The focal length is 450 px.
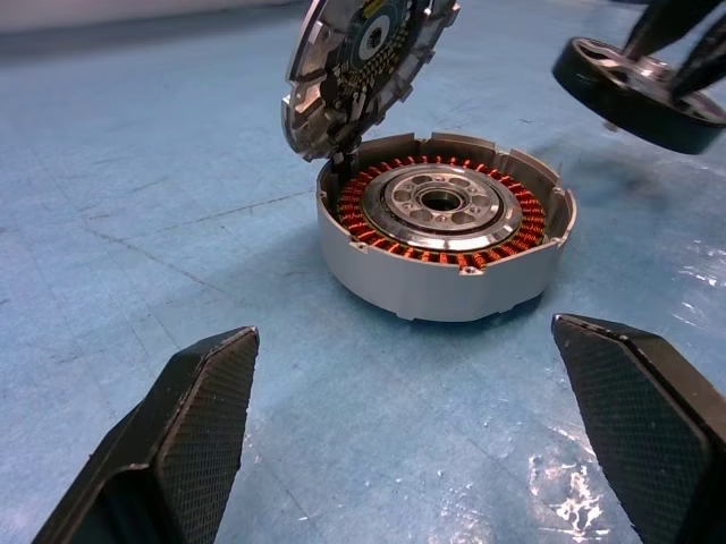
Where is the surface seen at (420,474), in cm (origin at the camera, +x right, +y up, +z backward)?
(1.4, -5.1, -11.4)

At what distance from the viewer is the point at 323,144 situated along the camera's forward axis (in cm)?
15.6

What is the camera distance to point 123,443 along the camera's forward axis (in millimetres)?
63

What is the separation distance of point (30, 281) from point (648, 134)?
25.2 cm

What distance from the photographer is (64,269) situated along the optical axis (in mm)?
169

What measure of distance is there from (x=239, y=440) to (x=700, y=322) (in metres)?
0.161

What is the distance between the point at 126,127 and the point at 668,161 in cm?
31.8

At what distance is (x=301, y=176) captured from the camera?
0.229 m

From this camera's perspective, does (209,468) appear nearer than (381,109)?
Yes

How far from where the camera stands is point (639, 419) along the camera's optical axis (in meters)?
0.073

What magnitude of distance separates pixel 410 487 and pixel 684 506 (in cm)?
6.3

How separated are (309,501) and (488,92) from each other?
1.029 feet

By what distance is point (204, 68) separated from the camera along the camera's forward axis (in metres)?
0.356

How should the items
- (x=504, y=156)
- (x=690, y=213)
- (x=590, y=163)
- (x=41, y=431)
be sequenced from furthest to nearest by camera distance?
(x=590, y=163), (x=690, y=213), (x=504, y=156), (x=41, y=431)

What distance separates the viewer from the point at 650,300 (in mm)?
166

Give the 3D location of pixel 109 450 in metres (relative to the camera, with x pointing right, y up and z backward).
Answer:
(-0.036, -0.025, -0.063)

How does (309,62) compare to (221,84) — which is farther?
(221,84)

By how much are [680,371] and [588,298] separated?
101mm

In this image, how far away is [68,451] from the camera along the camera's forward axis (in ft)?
0.378

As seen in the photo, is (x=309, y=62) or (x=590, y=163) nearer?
(x=309, y=62)

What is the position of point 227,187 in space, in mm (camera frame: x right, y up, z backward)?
(-66, 43, -218)

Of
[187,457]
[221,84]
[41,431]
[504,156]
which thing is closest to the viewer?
[187,457]

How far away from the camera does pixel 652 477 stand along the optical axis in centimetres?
7.0
